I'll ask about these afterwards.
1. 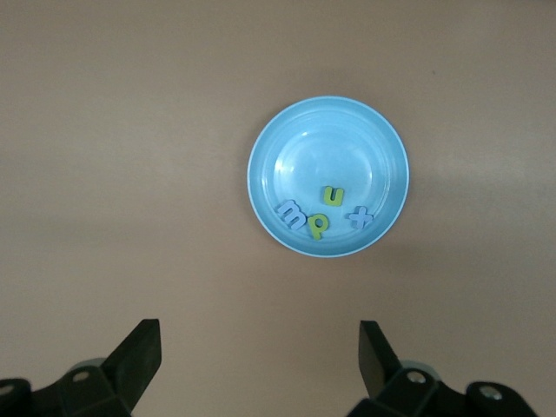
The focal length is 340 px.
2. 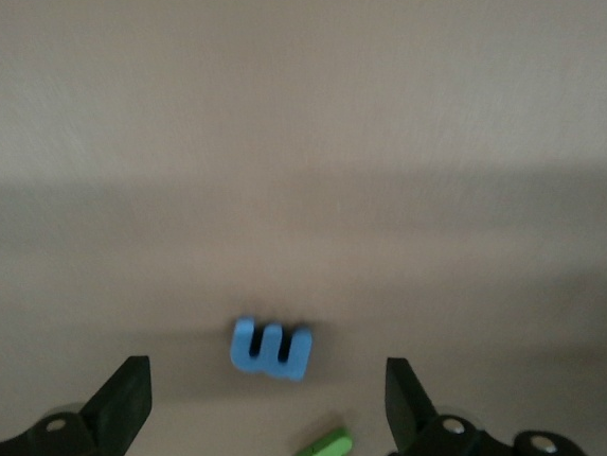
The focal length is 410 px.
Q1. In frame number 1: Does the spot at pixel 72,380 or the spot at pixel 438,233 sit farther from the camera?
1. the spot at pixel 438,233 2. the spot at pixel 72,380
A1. 1. the spot at pixel 438,233

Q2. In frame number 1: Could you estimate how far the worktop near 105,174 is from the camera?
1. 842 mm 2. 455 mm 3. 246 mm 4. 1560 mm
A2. 2. 455 mm

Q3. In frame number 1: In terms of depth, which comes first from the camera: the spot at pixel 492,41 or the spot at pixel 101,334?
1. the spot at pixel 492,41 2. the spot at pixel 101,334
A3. 1. the spot at pixel 492,41

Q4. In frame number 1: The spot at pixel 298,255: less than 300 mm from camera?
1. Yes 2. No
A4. 2. No

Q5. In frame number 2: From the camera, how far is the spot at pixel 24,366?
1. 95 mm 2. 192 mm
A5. 2. 192 mm

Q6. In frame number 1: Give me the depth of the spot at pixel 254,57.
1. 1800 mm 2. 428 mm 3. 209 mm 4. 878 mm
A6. 2. 428 mm

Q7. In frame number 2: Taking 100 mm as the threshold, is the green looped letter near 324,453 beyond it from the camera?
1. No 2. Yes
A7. 2. Yes

